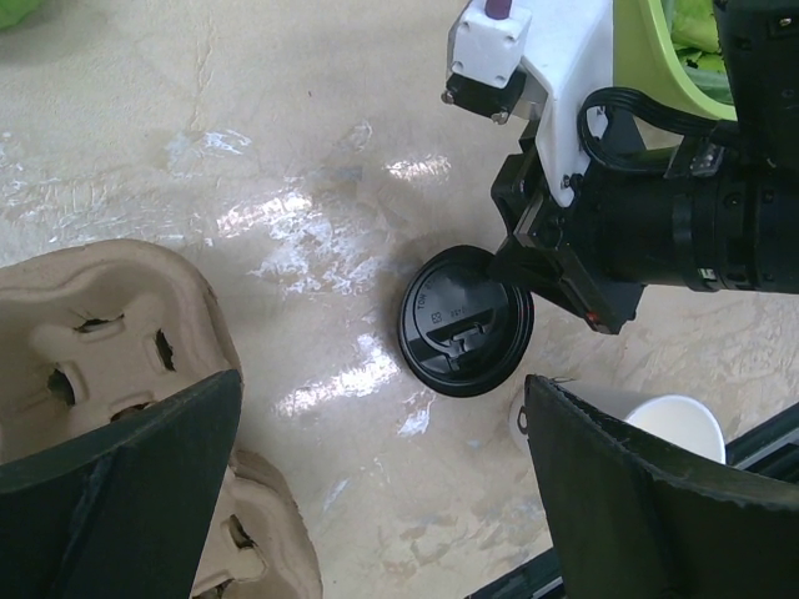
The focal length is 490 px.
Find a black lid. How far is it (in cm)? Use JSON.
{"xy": [465, 321], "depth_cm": 32.5}
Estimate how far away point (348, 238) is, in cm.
30.5
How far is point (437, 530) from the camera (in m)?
0.340
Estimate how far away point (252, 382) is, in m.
0.291
